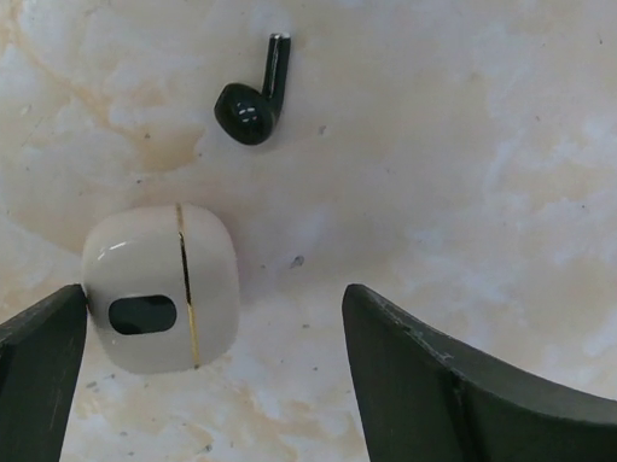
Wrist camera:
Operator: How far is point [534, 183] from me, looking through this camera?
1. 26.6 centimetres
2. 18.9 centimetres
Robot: 2
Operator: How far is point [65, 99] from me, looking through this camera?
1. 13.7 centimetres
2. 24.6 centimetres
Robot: 1
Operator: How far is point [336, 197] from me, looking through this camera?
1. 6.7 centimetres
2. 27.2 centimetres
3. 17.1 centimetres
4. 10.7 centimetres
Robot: 3
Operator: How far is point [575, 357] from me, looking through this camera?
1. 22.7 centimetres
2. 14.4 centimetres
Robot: 1
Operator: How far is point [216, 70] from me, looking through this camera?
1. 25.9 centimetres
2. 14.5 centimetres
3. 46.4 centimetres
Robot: 2
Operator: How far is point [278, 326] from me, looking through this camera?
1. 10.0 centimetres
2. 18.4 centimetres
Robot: 2
